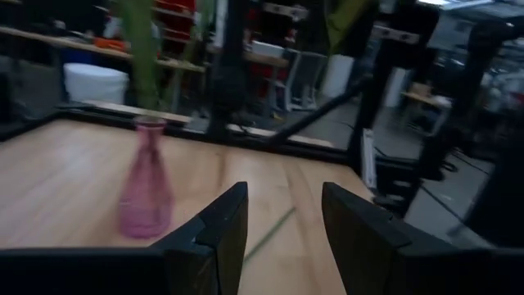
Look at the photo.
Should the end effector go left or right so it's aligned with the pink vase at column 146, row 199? left
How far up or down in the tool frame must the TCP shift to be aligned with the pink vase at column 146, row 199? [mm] 112 mm down
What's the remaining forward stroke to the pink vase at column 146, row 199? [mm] roughly 185 mm
